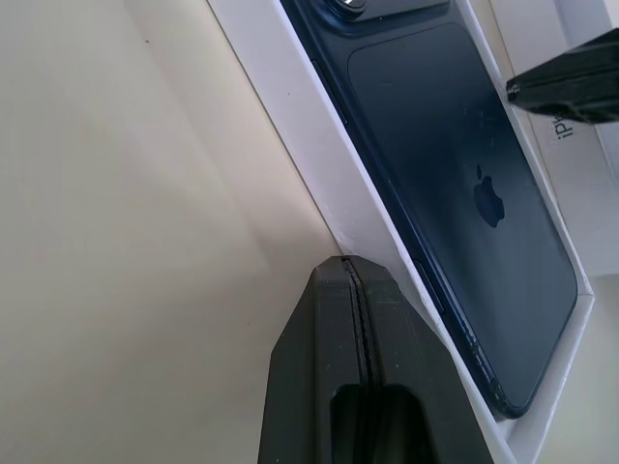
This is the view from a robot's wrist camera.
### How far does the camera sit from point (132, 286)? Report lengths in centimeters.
7.8 centimeters

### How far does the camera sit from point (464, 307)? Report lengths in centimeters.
9.9 centimeters

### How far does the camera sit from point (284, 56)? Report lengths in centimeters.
8.8 centimeters

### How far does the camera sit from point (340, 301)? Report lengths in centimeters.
7.1 centimeters

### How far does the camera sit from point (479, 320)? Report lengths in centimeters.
10.1 centimeters

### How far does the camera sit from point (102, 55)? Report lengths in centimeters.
8.3 centimeters

